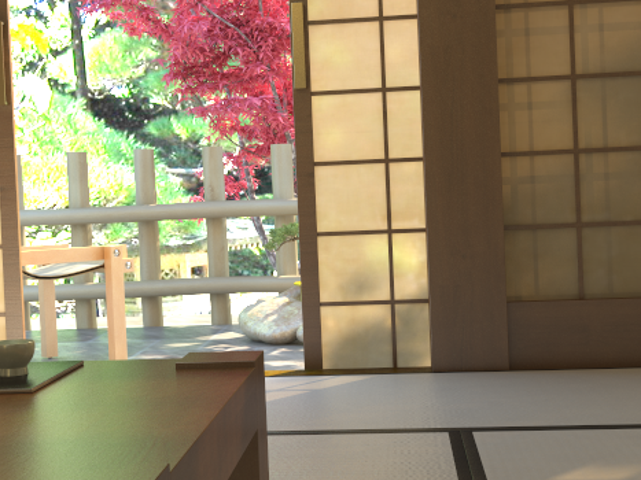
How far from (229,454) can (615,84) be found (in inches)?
113

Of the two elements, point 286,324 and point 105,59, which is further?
point 105,59

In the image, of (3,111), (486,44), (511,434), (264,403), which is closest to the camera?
(264,403)

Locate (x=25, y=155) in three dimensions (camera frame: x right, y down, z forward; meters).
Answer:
(-2.51, -0.72, 10.21)

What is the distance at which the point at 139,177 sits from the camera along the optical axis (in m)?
6.97

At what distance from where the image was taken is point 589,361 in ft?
13.6

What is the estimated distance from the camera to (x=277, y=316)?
603 centimetres

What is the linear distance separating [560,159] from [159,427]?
293 cm

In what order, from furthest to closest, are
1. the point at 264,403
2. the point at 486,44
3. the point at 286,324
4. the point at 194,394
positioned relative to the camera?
1. the point at 286,324
2. the point at 486,44
3. the point at 264,403
4. the point at 194,394

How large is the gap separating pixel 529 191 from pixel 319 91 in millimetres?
808

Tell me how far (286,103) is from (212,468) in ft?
22.4

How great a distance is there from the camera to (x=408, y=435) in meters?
3.07

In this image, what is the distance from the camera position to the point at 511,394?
3626mm

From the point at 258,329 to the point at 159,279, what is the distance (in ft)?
4.15

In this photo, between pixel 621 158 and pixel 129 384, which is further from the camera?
pixel 621 158

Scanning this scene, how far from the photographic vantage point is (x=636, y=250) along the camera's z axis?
4.17 m

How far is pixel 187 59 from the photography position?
7.42m

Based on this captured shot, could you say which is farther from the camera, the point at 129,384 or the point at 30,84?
the point at 30,84

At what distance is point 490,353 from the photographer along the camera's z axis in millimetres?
4116

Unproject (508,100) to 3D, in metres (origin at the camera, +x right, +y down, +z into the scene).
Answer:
(0.63, -0.47, 4.17)

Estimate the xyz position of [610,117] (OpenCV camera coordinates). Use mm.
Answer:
(969, -413, 4154)

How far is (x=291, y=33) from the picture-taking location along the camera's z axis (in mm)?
4304

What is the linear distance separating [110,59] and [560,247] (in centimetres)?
688
